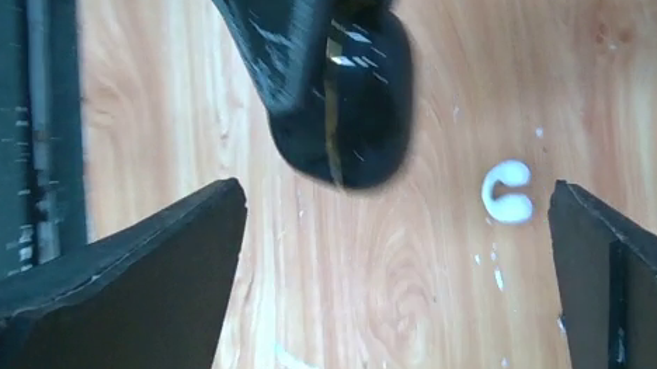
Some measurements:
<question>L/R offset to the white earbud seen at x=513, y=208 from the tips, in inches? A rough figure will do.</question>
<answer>2 in to the right or so.</answer>
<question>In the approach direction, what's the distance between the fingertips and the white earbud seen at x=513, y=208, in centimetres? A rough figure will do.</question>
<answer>6 cm from the fingertips.</answer>
